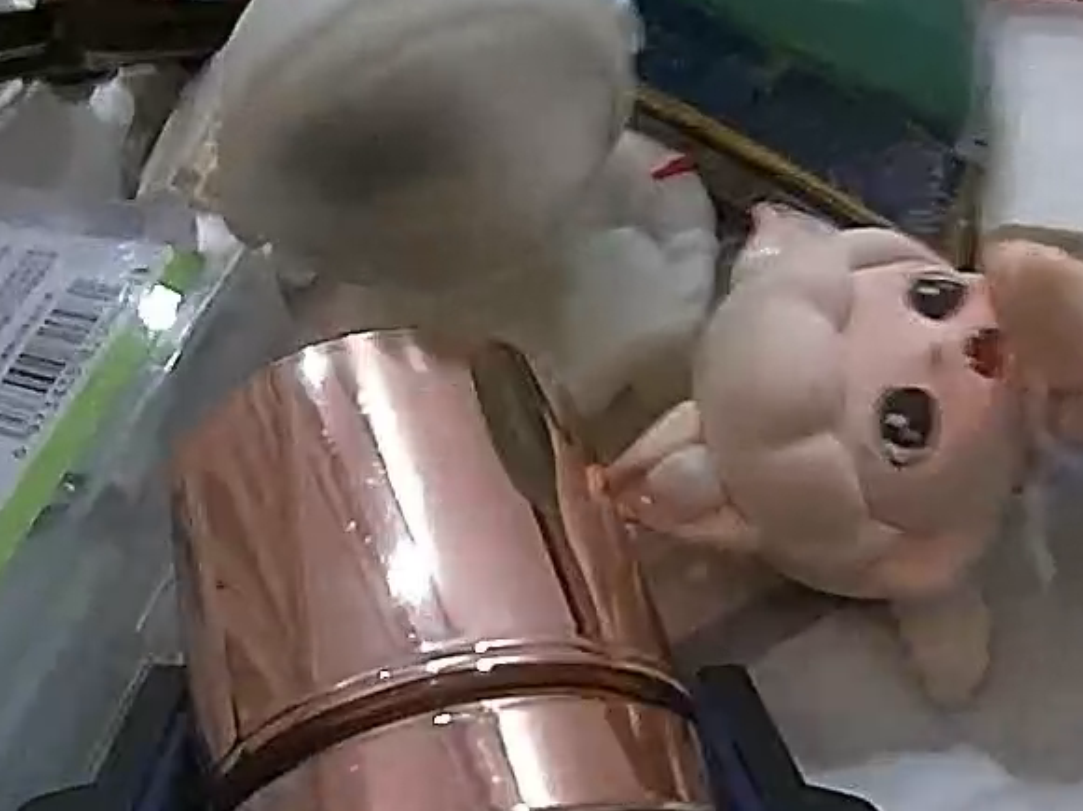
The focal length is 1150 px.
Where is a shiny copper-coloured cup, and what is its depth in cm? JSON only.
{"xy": [437, 692], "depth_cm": 8.2}
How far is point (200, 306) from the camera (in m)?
0.14
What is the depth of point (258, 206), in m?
0.12
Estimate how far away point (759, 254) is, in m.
0.12
